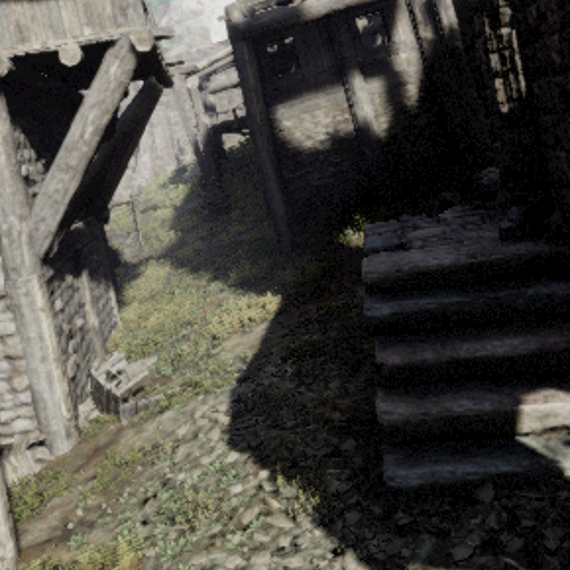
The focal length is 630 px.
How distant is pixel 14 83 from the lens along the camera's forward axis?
326 inches

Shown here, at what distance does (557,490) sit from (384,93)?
39.8ft

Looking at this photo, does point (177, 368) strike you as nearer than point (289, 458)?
No

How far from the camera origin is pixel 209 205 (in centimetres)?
2167

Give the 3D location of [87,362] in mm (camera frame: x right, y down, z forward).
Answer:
(-3205, 1199, 10246)

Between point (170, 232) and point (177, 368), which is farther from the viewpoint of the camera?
point (170, 232)

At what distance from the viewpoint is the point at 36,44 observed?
24.9 feet

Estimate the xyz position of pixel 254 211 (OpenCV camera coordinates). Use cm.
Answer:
(-102, -246, 2033)

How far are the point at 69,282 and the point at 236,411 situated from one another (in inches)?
140

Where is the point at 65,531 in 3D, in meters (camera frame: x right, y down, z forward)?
(-2.28, 2.45, 6.83)

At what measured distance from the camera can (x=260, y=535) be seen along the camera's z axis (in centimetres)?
599

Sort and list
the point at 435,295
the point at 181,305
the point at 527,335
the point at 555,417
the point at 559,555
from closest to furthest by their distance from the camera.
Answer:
the point at 559,555 → the point at 555,417 → the point at 527,335 → the point at 435,295 → the point at 181,305

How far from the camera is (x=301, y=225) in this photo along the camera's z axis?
53.8ft

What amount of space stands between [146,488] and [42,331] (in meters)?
2.49

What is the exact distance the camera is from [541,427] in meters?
6.26

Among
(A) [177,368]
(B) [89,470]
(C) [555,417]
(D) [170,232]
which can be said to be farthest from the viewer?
(D) [170,232]

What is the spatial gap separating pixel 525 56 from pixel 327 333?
4.68 metres

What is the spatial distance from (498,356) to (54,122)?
848 centimetres

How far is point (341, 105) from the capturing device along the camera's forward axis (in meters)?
15.9

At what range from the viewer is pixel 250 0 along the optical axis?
1528 centimetres

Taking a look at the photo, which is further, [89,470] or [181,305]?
[181,305]

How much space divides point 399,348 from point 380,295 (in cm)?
88

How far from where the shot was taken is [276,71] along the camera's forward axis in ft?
102
